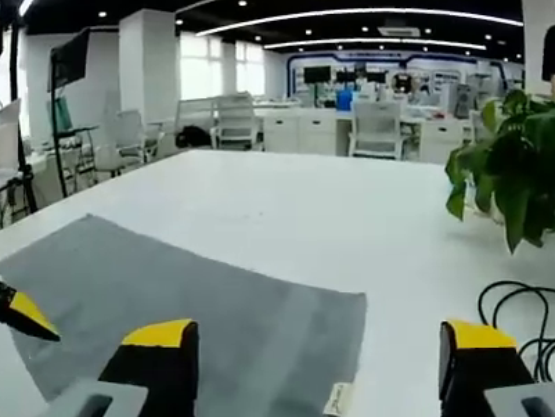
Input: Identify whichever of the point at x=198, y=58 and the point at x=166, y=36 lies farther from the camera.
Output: The point at x=198, y=58
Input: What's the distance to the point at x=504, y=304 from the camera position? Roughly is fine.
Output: 289 millimeters
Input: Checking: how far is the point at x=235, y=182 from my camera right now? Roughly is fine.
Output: 859 millimeters
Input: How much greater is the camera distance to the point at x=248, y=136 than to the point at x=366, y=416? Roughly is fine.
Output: 2884 millimeters
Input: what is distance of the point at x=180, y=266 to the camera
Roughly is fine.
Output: 451 millimeters
